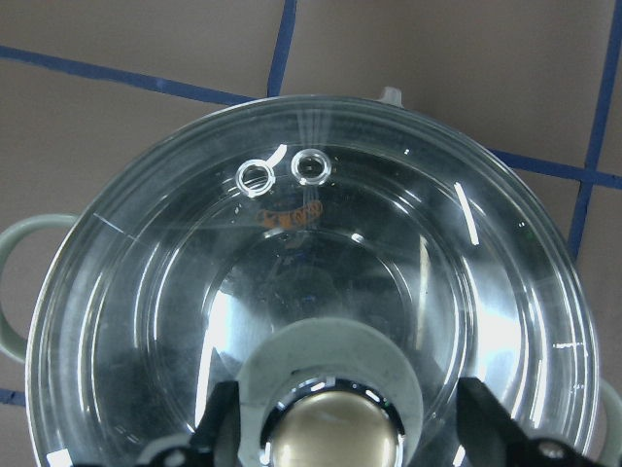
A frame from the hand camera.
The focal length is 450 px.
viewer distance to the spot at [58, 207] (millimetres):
320
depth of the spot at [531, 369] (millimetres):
203
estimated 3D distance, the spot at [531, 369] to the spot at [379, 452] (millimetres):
105
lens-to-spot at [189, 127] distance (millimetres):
183
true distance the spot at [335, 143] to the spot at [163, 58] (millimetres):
188
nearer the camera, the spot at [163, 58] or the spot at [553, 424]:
spot at [553, 424]
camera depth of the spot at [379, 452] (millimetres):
134
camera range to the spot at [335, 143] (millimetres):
196
